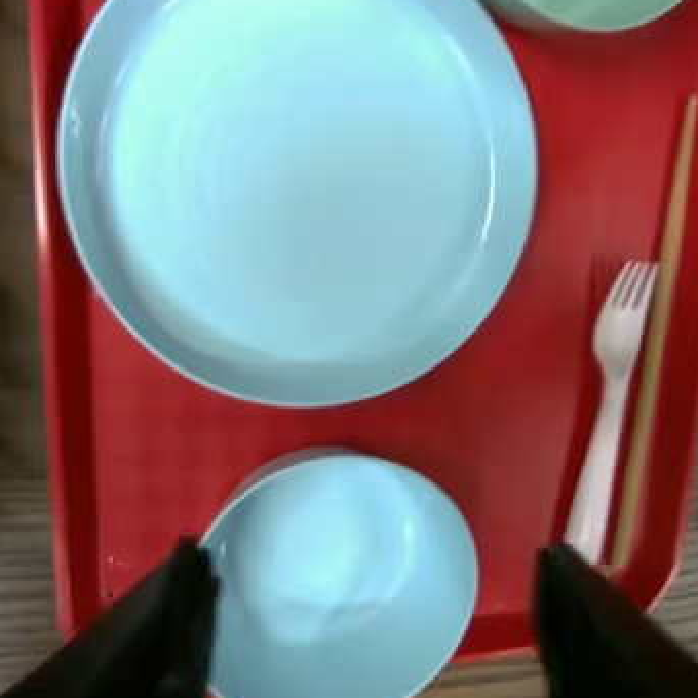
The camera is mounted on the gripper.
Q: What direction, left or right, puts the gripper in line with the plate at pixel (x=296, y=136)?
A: To reach the plate at pixel (x=296, y=136), the hand has to go left.
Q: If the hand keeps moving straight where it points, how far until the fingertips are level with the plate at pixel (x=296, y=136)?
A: Ignoring sideways offset, the plate at pixel (x=296, y=136) is ahead of the fingertips along the gripper's pointing direction by 8.2 in.
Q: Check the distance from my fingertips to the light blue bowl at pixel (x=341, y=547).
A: The separation between the fingertips and the light blue bowl at pixel (x=341, y=547) measures 8.8 in.
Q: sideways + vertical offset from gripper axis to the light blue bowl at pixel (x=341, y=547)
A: Aligning the claw with the light blue bowl at pixel (x=341, y=547) in the end effector's frame takes 0.6 in to the left and 5.8 in down.
